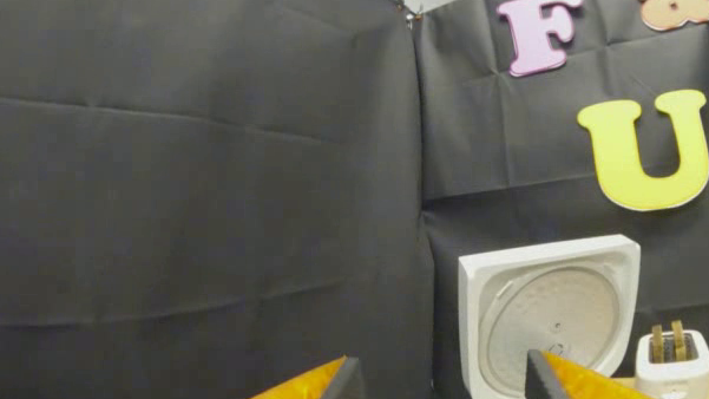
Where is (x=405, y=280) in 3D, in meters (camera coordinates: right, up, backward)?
(0.147, -0.278, -1.105)

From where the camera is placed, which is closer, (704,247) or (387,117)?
(704,247)

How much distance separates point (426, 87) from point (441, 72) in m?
0.086

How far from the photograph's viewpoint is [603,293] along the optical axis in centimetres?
39.6

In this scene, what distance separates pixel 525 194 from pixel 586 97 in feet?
1.167

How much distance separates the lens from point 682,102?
62.2 cm

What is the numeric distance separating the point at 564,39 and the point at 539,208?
23.32 inches

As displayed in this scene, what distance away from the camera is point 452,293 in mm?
1075

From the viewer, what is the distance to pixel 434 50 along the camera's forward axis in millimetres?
1295

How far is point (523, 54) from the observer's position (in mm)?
1007

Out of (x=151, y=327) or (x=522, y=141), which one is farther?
(x=522, y=141)

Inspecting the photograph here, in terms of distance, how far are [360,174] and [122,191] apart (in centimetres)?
64.8

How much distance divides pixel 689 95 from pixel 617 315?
68.6cm

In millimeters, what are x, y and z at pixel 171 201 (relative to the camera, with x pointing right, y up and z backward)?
(-362, -5, -679)

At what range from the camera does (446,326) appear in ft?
3.507

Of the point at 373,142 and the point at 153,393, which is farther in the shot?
the point at 373,142

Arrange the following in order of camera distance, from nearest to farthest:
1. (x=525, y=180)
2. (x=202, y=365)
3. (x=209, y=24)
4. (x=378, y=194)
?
(x=202, y=365)
(x=209, y=24)
(x=525, y=180)
(x=378, y=194)

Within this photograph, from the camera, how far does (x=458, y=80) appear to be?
119.1cm

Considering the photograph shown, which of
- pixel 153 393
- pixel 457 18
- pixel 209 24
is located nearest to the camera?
pixel 153 393

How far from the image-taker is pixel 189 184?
71.0cm

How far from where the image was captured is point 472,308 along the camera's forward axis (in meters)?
0.397

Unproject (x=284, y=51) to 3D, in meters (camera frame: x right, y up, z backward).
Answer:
(-0.202, 0.439, -0.923)

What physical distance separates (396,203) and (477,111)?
0.418 m
